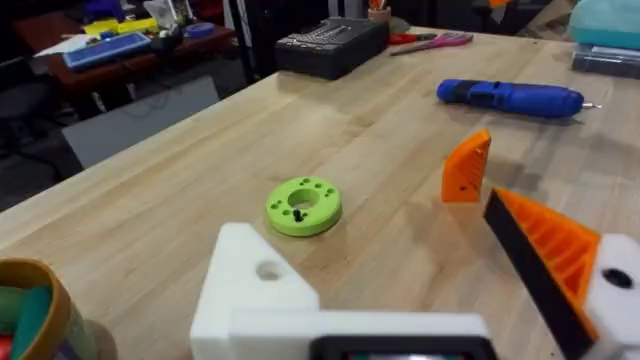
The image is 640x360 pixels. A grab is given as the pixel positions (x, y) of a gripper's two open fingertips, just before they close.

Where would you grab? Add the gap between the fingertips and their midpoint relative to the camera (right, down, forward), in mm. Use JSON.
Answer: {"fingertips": [[443, 142], [496, 174]], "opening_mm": 76, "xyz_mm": [164, -29, 397]}

